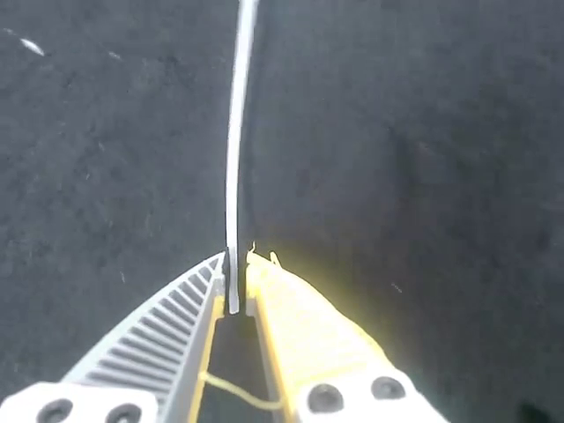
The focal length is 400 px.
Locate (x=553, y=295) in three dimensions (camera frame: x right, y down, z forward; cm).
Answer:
(10.0, 3.2, 14.2)

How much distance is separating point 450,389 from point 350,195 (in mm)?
84

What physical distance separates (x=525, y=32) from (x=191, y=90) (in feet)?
0.345

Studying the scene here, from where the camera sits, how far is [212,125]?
0.130 metres

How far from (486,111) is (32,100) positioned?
0.145m

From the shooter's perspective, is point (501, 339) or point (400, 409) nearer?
point (400, 409)

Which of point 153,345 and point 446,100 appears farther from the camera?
point 446,100

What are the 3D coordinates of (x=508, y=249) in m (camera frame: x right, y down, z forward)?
(0.081, 0.015, 0.139)

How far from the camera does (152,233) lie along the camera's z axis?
0.138 meters

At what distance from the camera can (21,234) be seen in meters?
0.137

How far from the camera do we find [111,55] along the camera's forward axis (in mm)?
126

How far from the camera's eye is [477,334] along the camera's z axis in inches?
5.74

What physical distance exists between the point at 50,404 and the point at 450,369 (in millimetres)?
134

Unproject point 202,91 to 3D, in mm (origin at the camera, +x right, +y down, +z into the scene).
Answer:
(-22, -37, 128)

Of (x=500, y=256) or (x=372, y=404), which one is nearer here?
(x=372, y=404)

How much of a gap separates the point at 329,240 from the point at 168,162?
6.0 cm

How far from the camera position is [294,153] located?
132mm

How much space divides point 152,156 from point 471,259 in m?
0.114

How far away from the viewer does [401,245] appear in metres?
0.138

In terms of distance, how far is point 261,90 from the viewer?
0.421 ft

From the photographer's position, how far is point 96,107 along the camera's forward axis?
0.129 metres
